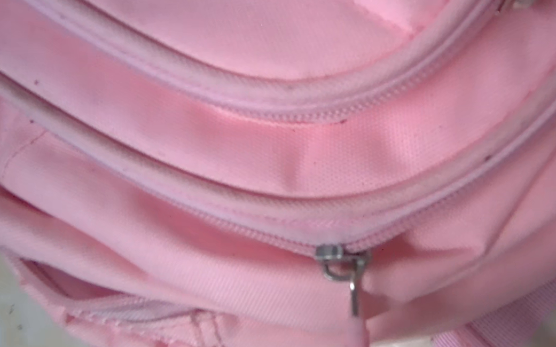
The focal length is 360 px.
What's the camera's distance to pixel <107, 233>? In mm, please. 120 mm
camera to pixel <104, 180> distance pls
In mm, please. 122 mm
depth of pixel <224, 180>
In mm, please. 95 mm
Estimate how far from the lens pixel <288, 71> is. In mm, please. 85 mm
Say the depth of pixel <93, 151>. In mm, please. 112 mm
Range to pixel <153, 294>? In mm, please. 126 mm
